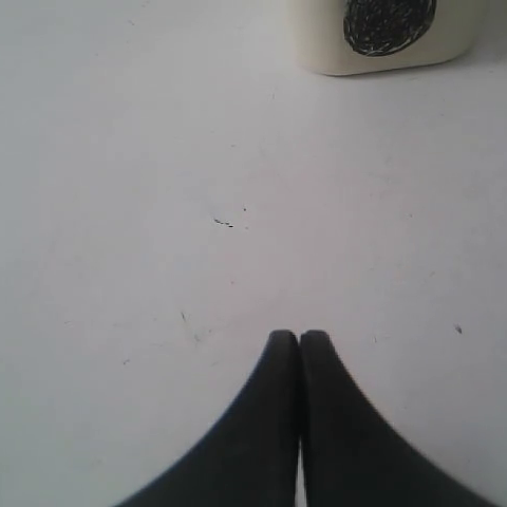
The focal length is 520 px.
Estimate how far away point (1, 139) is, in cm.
38.0
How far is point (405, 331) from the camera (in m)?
0.27
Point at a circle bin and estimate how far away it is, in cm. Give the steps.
Pixel: (388, 32)
Edge pixels: (294, 37), (474, 37)
Size in the image = 474 − 294 = 180 px
Physical size ≈ 12.3 cm
Depth = focal length × physical size / size in the image = 520 × 12.3 / 180 = 35.5 cm
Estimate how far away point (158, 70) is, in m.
0.41
